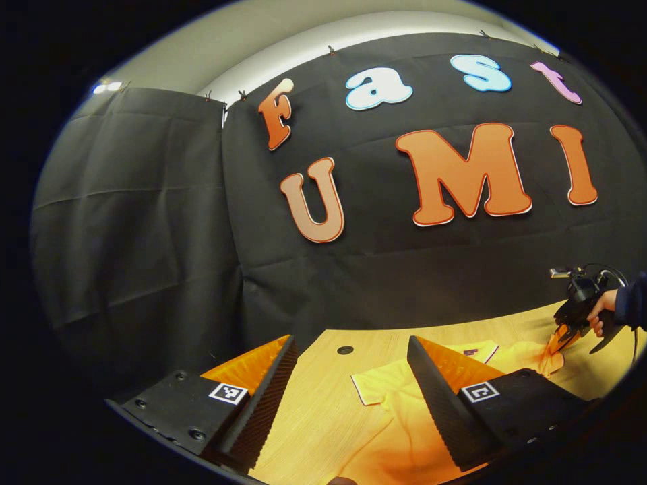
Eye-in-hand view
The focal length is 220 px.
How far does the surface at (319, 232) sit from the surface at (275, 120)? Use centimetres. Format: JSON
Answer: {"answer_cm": 58.5}
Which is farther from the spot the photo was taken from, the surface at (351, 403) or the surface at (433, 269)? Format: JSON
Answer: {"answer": "surface at (433, 269)"}
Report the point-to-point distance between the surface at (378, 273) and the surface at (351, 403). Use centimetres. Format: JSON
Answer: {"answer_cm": 45.7}
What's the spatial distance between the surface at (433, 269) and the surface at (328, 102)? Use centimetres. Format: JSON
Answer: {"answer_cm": 76.0}
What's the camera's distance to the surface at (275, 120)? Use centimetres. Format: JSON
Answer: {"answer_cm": 76.5}
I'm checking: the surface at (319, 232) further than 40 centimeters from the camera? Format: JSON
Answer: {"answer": true}
